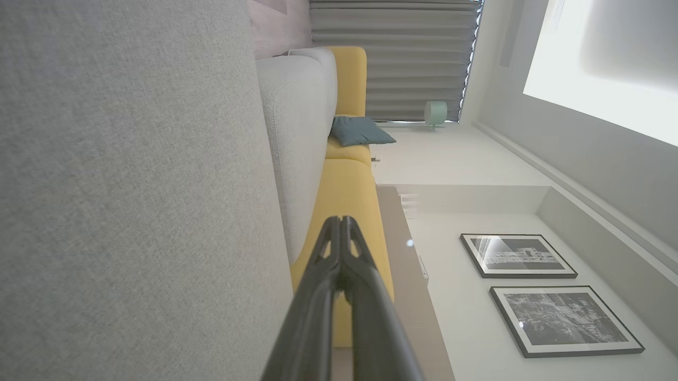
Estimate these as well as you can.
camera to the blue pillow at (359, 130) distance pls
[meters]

1.99 m

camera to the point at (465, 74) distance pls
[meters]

3.44 m

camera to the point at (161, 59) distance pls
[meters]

0.17 m

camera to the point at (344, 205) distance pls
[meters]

1.26 m

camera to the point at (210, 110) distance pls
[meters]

0.23 m

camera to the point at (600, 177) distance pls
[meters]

1.86 m

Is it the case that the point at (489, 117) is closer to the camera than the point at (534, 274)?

nope

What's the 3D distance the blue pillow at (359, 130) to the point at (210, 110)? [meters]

1.84 m

